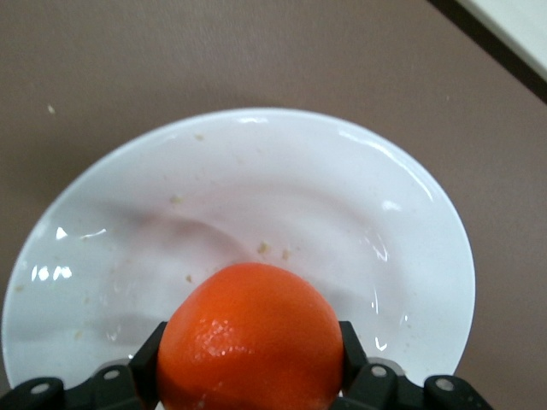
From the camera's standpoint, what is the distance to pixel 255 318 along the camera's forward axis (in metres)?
0.114

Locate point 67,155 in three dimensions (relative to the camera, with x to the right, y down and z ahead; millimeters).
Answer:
(-96, -24, 151)

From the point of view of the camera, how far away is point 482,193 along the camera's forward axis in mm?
196

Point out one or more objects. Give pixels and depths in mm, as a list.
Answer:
- orange [252, 333]: 110 mm

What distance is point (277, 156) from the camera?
143 millimetres

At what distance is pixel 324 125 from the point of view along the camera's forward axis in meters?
0.136

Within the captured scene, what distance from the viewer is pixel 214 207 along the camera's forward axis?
0.158 m

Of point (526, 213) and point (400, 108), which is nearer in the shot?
point (400, 108)

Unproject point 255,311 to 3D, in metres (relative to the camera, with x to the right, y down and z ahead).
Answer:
(-0.007, 0.036, 0.116)

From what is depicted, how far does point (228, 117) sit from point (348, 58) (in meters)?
0.072

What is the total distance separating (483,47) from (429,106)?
0.038m

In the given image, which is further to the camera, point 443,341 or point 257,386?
point 443,341

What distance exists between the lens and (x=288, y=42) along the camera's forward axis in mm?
153

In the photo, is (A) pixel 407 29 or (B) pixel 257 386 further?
(A) pixel 407 29

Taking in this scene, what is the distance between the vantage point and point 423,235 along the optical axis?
0.162 meters

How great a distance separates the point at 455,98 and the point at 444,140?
22 mm

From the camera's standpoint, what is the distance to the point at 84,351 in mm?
164

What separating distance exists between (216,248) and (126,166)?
0.060m
